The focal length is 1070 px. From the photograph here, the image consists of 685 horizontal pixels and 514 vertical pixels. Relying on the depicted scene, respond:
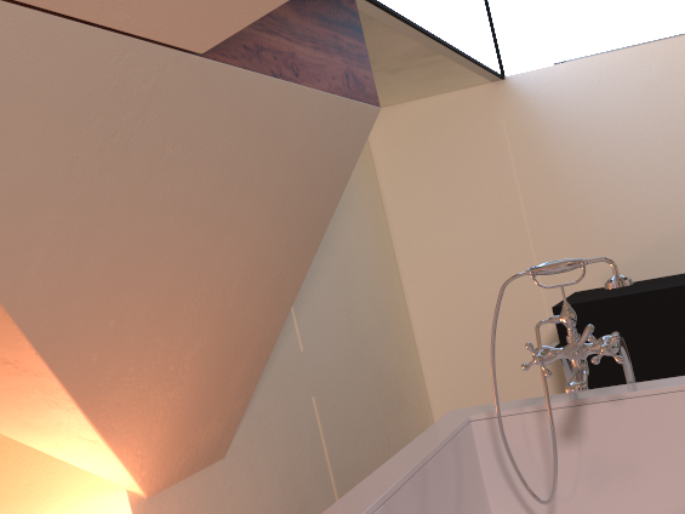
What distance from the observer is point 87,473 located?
9.99 ft

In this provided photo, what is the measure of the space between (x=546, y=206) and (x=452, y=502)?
3.32 meters

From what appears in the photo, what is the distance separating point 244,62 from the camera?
2.38 m

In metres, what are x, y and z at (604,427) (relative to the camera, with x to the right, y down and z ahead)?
(0.66, 0.43, 2.64)

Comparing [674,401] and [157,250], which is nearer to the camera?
[157,250]

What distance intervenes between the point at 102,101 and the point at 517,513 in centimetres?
148

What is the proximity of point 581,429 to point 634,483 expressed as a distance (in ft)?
0.60

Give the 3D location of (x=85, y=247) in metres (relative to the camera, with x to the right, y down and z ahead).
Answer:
(-0.49, -0.02, 2.11)

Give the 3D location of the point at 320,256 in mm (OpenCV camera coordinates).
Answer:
(-95, -2, 4784)

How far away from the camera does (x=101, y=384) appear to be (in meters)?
2.47

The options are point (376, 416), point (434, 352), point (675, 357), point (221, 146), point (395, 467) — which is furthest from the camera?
point (434, 352)

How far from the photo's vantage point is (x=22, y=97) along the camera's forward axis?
1.73 metres

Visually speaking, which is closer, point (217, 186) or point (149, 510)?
point (217, 186)

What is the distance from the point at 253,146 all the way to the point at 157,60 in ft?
1.92

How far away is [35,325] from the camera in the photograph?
2.09 metres

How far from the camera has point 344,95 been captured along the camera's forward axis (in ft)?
9.83

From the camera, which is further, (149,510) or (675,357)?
(675,357)

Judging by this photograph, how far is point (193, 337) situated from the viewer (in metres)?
2.82

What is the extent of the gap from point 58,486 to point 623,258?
331 cm

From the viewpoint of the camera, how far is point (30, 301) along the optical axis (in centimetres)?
203

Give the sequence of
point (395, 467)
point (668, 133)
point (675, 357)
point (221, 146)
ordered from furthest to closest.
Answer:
point (668, 133), point (675, 357), point (221, 146), point (395, 467)

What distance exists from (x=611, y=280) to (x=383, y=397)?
9.19ft

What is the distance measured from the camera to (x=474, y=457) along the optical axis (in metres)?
2.71
